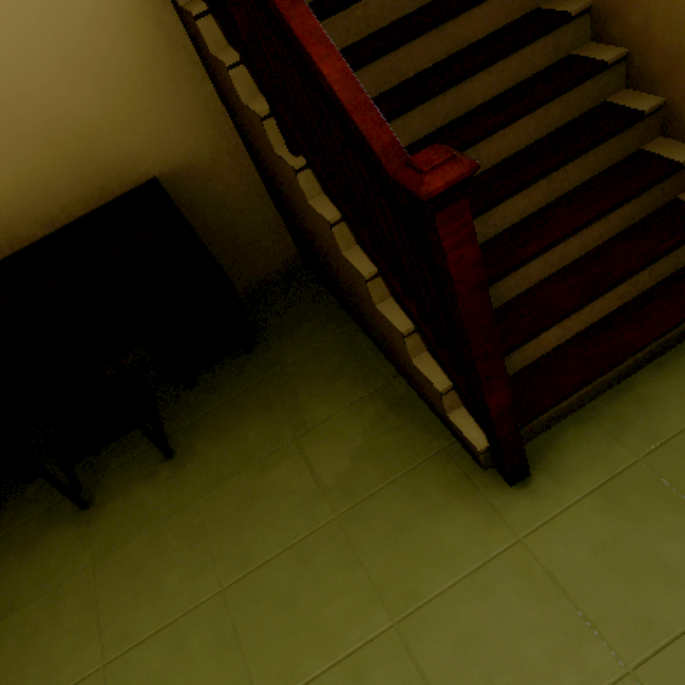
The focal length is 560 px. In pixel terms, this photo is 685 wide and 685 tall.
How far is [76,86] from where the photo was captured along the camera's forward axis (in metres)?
2.78

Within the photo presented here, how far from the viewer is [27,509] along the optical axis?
282 cm

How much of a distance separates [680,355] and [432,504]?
111cm

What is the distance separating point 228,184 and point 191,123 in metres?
0.33

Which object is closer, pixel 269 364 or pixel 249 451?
pixel 249 451

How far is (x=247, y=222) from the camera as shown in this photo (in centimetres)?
334

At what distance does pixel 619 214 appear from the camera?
2173 millimetres

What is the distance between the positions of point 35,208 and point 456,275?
238cm

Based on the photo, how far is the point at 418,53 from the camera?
2433 millimetres

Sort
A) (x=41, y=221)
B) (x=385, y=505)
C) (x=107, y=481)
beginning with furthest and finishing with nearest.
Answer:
(x=41, y=221) > (x=107, y=481) > (x=385, y=505)

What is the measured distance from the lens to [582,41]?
245 centimetres

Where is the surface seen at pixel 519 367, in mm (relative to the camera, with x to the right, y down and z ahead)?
(683, 104, 2084)

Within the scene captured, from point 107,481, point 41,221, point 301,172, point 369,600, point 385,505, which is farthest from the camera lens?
point 41,221

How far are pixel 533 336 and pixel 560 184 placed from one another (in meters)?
0.67

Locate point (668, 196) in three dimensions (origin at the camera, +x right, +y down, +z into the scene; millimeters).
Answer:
(1316, -576, 2229)

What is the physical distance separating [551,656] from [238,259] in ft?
8.77

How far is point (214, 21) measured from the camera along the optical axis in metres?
2.50

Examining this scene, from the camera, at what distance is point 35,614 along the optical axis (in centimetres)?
230

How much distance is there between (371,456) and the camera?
2.24m

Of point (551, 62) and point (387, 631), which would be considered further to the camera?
point (551, 62)

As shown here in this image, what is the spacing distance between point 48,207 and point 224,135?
0.91m

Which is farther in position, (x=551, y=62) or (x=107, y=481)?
(x=107, y=481)

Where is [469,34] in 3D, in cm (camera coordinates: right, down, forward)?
(54, -125, 247)
